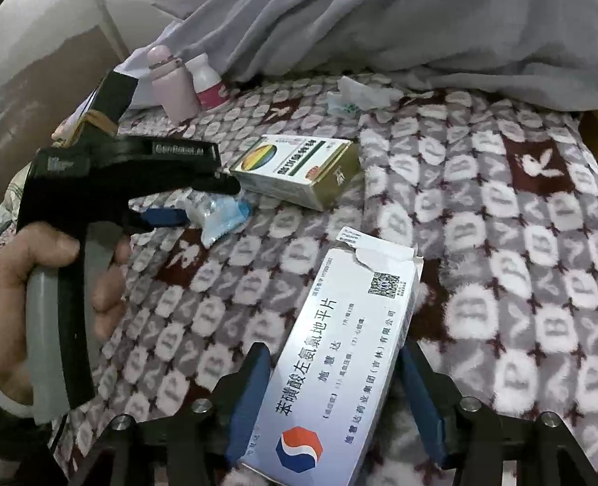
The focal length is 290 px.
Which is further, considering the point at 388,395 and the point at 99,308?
the point at 99,308

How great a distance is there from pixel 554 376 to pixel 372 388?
0.085 meters

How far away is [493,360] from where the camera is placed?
0.090 m

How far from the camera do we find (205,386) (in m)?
0.141

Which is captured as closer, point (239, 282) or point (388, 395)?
point (388, 395)

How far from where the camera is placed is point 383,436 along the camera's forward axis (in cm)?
8.9

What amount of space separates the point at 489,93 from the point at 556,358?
0.246m

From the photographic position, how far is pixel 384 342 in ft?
0.339

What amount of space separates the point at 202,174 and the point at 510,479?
23.6 centimetres

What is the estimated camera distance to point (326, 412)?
0.091 m

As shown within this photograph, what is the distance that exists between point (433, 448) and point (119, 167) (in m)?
0.180

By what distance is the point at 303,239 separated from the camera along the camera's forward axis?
191 mm

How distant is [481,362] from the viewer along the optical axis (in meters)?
0.091

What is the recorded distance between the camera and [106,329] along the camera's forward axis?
0.129 metres

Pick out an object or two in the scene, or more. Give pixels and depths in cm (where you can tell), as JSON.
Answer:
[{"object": "pink bottle", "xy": [172, 86], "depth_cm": 42.5}, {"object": "grey duvet", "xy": [420, 17]}, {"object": "pink label", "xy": [212, 98], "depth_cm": 42.3}, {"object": "patterned blanket", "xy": [536, 245], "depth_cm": 12.0}]

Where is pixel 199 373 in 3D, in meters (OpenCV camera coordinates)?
(-0.060, 0.074, 0.149)

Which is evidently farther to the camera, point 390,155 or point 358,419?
point 390,155

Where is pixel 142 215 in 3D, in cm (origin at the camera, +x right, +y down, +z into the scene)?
(-14.1, -2.8, 22.9)
